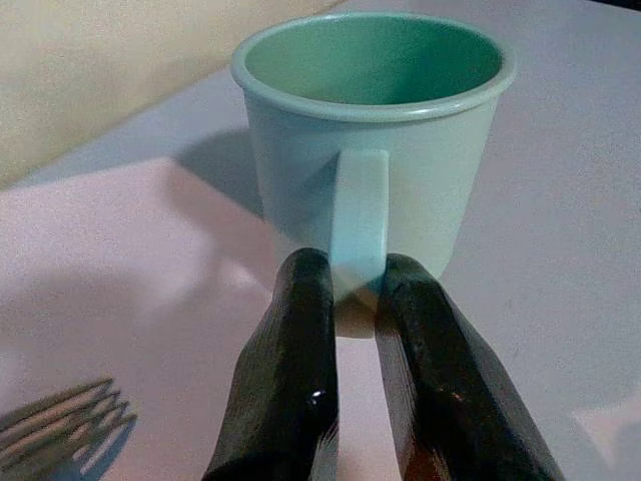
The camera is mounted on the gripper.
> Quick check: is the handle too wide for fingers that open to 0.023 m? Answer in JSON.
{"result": false}
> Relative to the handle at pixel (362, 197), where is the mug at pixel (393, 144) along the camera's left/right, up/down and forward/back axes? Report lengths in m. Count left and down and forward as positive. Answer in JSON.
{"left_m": -0.009, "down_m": -0.014, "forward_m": 0.009}
